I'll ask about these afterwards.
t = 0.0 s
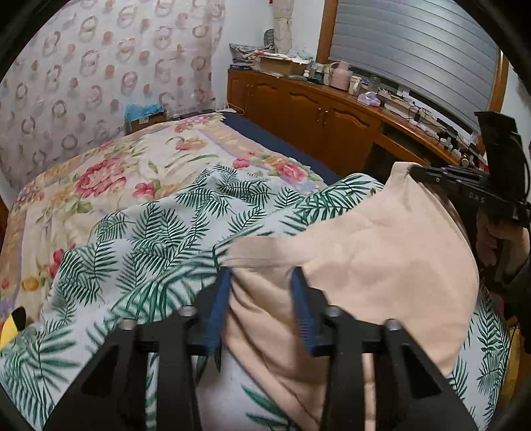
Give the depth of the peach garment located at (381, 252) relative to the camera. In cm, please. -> 13.8 centimetres
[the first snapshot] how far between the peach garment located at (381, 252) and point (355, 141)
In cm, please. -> 122.9 centimetres
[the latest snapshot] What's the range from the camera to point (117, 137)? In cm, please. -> 133.6 centimetres
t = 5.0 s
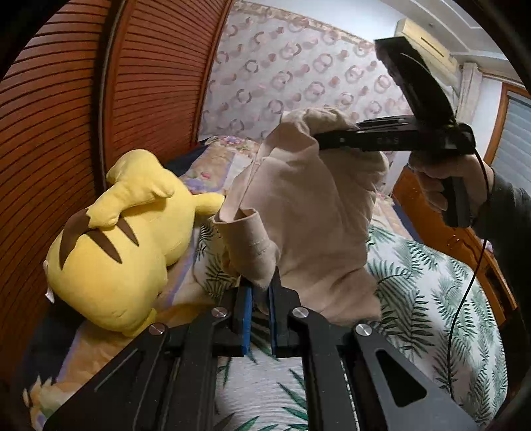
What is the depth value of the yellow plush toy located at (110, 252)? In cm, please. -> 25.1 centimetres
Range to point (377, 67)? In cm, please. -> 136.2 centimetres
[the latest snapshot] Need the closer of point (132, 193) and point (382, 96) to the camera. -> point (132, 193)
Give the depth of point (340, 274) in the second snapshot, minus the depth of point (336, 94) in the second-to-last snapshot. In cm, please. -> -93.0 centimetres
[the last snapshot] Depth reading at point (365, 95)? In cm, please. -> 158.0 centimetres
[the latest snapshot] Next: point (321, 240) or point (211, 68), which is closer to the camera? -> point (321, 240)
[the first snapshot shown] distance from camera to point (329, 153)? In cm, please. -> 130.6 centimetres
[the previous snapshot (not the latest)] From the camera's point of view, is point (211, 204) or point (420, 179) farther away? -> point (211, 204)
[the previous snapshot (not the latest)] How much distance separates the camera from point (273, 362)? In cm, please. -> 10.1 centimetres
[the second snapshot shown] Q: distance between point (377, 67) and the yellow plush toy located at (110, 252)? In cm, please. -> 241.9 centimetres
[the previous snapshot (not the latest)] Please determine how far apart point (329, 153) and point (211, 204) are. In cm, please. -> 109.1 centimetres
